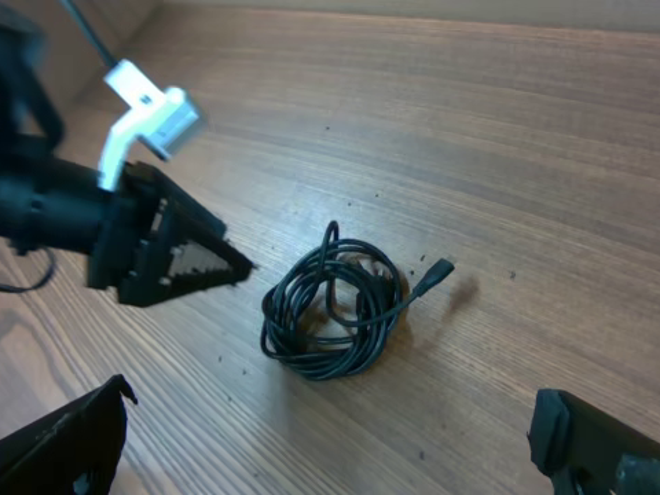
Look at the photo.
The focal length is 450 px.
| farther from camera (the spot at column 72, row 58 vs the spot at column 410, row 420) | The spot at column 72, row 58. |
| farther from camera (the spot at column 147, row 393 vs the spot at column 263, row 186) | The spot at column 263, row 186. |
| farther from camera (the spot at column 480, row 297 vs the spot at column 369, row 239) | The spot at column 369, row 239. |
